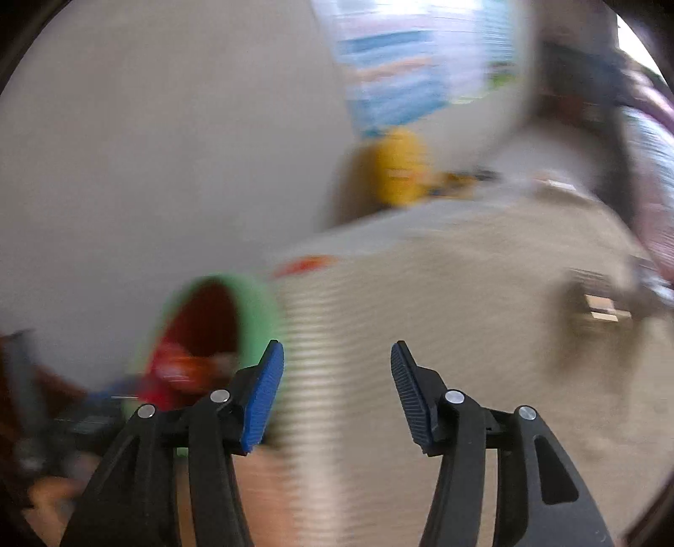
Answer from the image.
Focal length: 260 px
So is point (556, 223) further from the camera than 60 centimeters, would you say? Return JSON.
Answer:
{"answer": false}
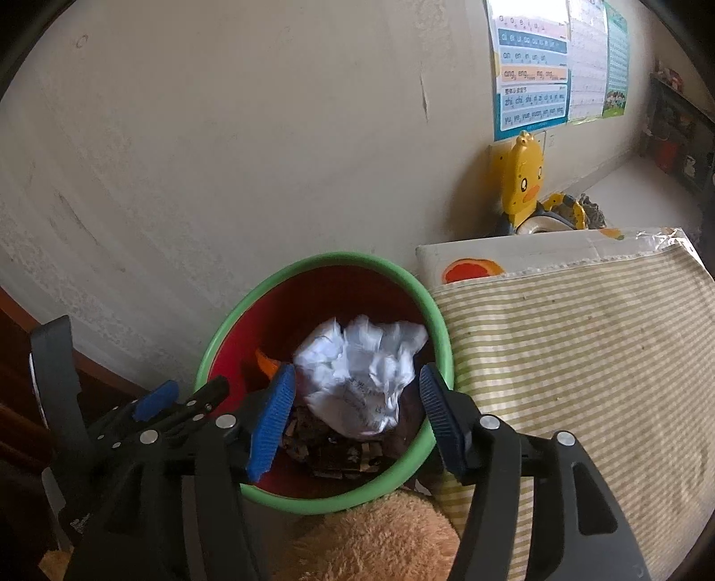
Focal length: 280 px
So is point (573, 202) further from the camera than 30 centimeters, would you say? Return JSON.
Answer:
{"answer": true}
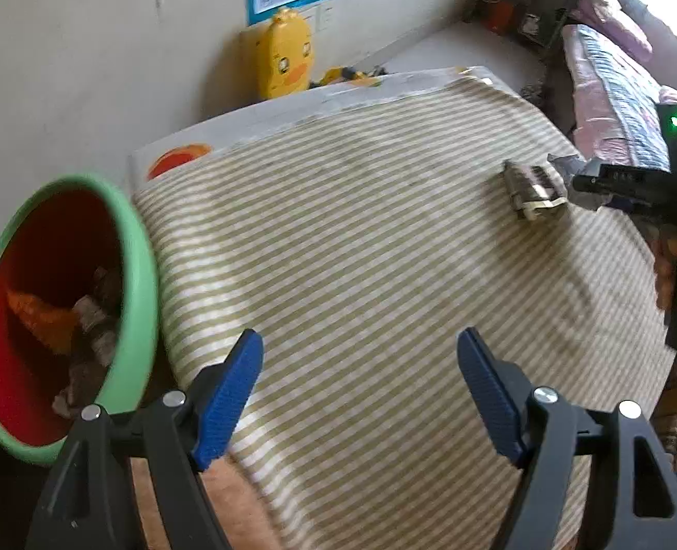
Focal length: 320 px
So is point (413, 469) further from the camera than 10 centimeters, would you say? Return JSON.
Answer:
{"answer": true}
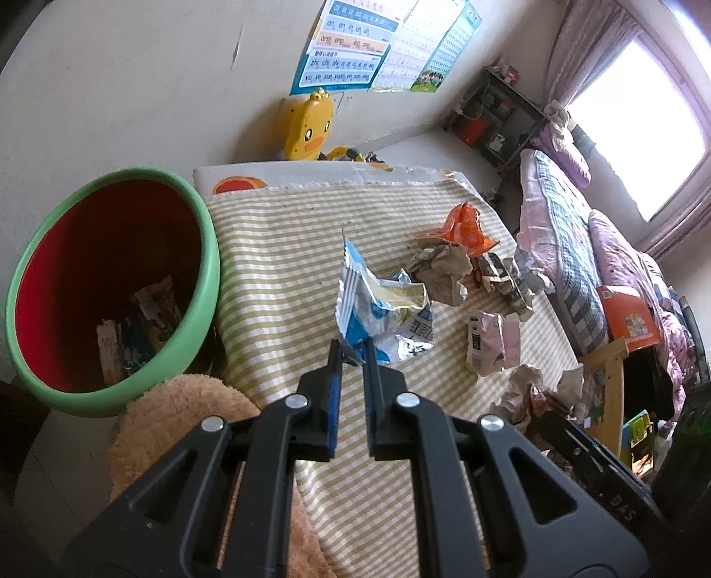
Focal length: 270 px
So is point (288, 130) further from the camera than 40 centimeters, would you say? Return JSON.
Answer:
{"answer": true}
